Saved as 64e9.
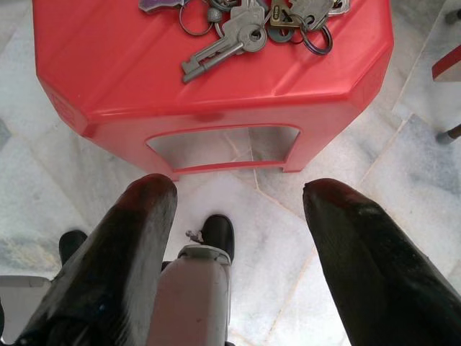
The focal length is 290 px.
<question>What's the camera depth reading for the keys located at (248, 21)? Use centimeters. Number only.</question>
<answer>19.2</answer>
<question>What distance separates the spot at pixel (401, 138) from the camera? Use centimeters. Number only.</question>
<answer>63.8</answer>
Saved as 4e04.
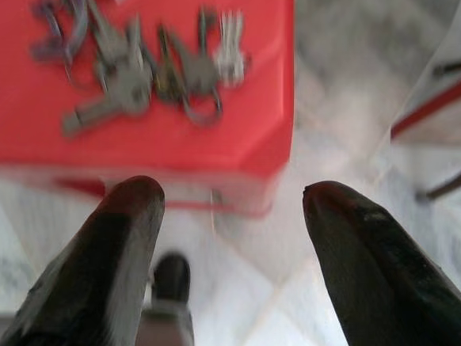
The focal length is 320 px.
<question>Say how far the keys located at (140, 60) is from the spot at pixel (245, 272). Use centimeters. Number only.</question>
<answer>52.2</answer>
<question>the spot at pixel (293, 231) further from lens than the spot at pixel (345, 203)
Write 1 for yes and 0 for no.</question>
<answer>1</answer>
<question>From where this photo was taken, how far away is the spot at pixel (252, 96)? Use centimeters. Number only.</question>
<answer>21.8</answer>
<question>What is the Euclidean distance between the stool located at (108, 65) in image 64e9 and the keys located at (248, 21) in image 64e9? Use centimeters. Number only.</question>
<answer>10.4</answer>
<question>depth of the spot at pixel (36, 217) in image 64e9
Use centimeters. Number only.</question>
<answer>65.3</answer>
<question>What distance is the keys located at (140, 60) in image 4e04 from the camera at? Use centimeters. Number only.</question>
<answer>20.5</answer>
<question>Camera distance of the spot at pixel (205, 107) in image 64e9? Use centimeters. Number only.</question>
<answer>20.1</answer>
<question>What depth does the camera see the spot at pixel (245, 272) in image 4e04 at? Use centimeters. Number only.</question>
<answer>64.1</answer>
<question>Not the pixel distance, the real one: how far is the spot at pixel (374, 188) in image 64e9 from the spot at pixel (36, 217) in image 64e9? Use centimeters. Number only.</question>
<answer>76.4</answer>
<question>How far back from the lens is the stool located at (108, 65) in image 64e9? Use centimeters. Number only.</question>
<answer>20.8</answer>
